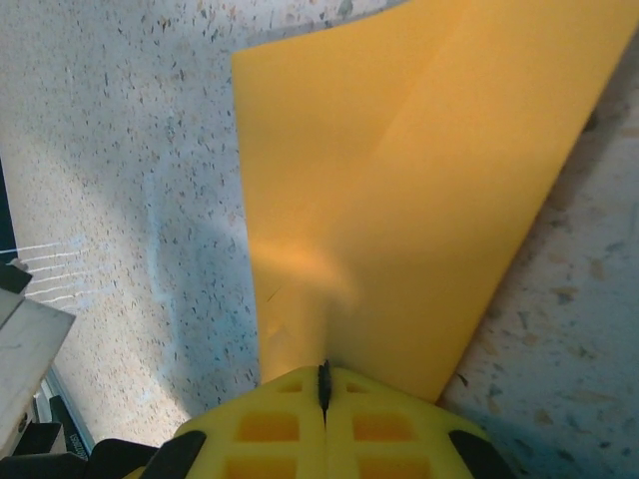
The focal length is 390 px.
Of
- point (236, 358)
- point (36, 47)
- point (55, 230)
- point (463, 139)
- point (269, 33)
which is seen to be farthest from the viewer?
point (55, 230)

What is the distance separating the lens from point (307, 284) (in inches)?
3.72

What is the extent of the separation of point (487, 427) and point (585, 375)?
0.020 m

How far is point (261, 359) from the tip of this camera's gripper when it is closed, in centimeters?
2.9

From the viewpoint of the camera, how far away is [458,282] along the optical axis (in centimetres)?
6.6

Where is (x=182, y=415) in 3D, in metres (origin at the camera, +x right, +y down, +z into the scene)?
(-0.062, 0.077, 0.174)

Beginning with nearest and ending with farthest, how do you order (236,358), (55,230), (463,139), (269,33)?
(463,139)
(269,33)
(236,358)
(55,230)

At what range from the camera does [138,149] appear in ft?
0.517

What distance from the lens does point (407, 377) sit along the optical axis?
0.077m

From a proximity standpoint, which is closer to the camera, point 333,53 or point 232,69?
point 333,53

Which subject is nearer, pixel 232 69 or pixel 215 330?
pixel 232 69

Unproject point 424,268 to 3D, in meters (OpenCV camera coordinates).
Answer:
(0.019, 0.005, 0.070)

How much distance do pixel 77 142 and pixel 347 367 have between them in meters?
0.213

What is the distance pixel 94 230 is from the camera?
0.739 feet

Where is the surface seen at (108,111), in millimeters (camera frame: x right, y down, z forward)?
(-96, -60, 176)

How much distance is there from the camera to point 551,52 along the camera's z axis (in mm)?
51

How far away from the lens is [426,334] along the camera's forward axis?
0.073m

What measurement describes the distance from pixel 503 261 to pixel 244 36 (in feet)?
0.268

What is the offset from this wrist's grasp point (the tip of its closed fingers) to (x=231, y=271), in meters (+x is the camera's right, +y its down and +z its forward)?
(-0.029, -0.026, 0.029)

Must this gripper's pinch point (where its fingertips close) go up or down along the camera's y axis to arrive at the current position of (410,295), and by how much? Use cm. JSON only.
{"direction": "up", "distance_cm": 2.5}

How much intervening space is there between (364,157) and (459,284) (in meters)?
0.030

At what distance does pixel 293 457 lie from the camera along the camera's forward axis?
0.057 meters

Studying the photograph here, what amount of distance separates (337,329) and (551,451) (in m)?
0.045

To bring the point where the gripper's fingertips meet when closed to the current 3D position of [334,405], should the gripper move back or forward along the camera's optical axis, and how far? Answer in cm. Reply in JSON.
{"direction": "back", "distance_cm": 2.2}

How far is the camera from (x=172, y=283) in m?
0.156

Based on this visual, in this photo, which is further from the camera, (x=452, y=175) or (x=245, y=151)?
(x=245, y=151)
